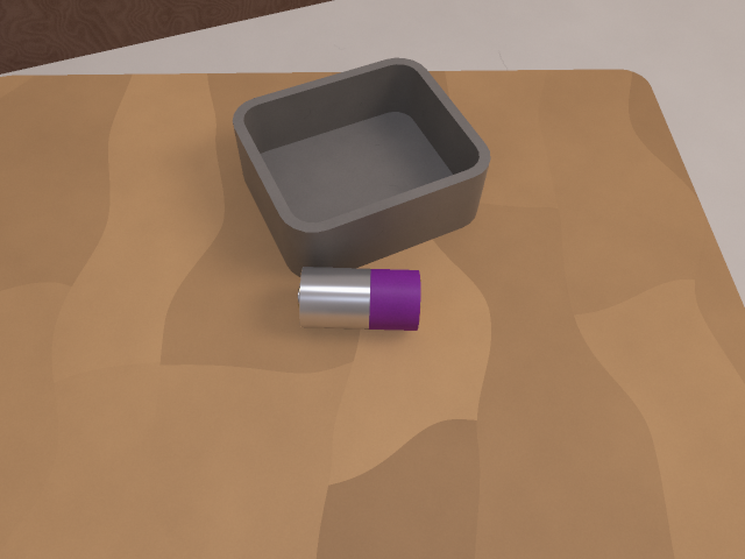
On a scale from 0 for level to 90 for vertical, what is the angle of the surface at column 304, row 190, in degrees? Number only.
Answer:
0
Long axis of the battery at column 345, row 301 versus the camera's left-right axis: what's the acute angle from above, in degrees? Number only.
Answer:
1
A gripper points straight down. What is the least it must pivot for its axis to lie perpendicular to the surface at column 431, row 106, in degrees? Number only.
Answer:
90
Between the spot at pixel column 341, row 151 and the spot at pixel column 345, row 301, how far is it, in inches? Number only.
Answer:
4
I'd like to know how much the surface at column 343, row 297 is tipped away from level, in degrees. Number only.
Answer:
30
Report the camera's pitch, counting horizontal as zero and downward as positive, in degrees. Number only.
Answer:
57
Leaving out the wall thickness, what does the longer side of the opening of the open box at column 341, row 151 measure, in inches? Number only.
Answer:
4
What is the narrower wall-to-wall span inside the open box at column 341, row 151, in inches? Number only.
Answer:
3
